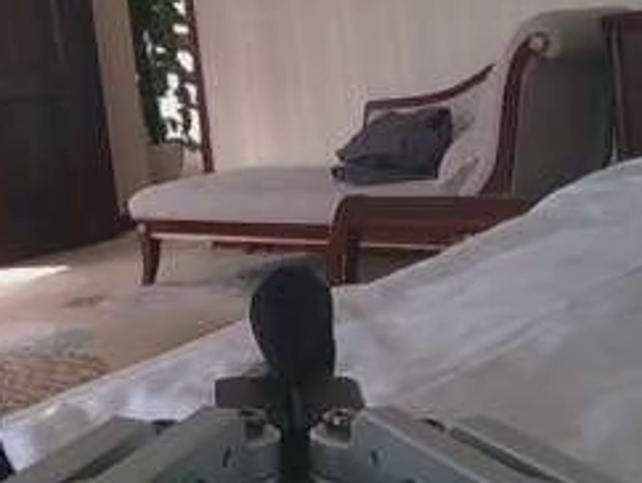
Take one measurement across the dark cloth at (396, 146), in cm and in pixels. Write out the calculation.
Real size ≈ 39.6 cm
Endpoints: (338, 153), (449, 141)
Size in the image = √((449 − 338)² + (153 − 141)²) = 112 px
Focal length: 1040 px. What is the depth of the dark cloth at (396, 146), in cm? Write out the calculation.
Depth = focal length × real size / size in the image = 1040 × 39.6 / 112 = 367.7 cm
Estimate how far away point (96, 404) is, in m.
0.804
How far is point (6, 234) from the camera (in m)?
5.176
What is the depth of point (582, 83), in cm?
330.4
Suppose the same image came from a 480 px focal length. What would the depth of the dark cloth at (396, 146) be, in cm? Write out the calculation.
Depth = focal length × real size / size in the image = 480 × 39.6 / 112 = 169.7 cm
